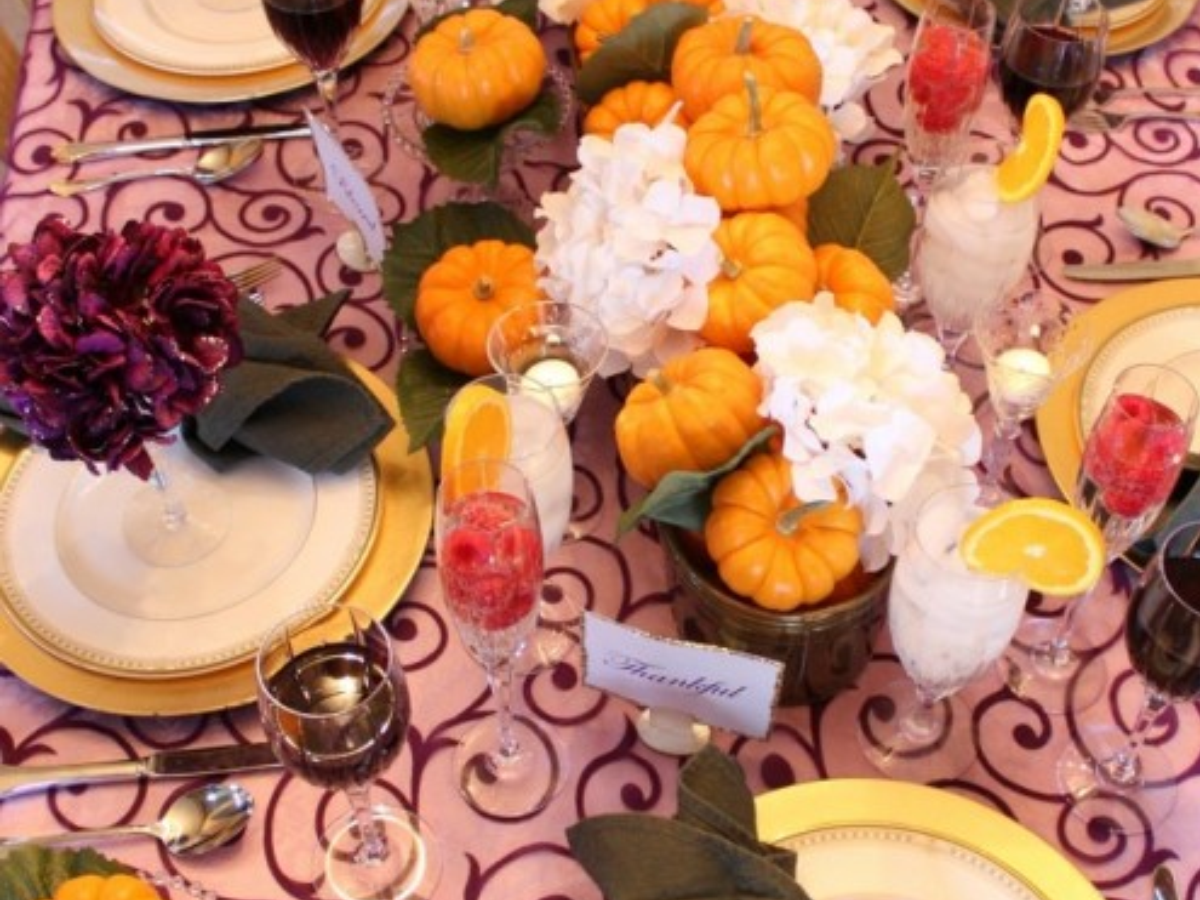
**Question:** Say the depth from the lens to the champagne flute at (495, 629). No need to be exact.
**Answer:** ~1172mm

